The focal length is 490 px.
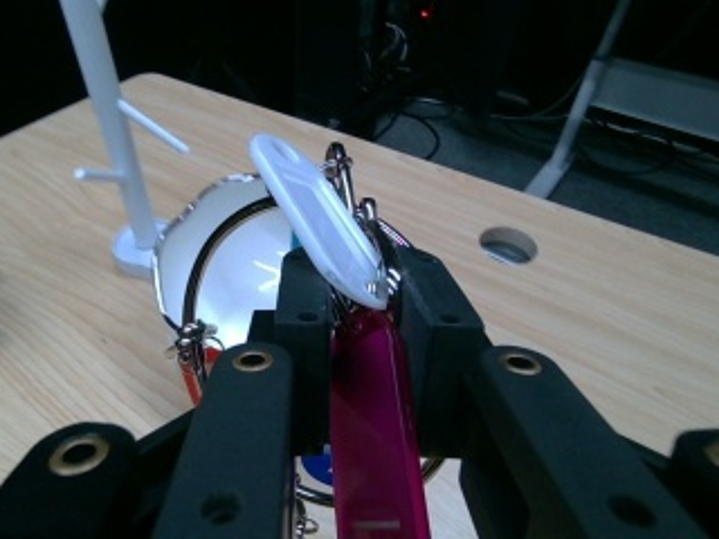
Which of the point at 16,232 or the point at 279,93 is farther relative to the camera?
the point at 279,93

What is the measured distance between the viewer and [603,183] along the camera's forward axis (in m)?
1.721

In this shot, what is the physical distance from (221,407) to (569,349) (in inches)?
13.62

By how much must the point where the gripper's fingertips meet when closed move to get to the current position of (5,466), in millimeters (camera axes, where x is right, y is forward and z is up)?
(-209, 159, -111)

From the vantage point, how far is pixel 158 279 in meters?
0.278

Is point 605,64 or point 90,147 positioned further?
point 605,64

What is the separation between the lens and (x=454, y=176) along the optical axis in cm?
51.3

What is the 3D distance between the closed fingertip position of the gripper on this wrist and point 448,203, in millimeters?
382

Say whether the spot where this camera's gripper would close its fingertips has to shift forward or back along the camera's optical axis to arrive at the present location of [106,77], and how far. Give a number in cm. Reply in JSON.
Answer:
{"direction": "forward", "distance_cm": 18.4}

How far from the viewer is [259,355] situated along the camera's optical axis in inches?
2.85

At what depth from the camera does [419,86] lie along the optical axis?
199.1 centimetres

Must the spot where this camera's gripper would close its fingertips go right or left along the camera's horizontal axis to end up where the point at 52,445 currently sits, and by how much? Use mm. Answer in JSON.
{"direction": "left", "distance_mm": 36}

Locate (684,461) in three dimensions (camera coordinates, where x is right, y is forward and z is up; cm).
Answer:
(3.8, 6.1, -2.3)

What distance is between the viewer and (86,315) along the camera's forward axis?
35.4 centimetres

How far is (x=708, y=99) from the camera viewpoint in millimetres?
1415

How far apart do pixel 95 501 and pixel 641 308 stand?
42.3cm

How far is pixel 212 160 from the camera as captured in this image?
1.678 ft

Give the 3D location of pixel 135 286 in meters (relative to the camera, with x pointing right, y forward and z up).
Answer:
(-0.180, 0.378, -0.014)

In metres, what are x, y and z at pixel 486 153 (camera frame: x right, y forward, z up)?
(0.451, 1.799, 0.416)

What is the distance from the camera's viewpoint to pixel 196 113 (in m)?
0.583

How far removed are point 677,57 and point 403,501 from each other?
1942 millimetres

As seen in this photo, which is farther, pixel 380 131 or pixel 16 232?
pixel 380 131

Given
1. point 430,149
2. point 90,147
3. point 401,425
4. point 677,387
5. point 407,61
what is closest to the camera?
point 401,425

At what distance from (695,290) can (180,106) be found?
1.867 ft

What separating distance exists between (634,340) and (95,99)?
1.349 ft

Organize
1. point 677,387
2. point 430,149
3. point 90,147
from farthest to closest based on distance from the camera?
point 430,149
point 90,147
point 677,387

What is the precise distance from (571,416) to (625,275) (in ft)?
1.335
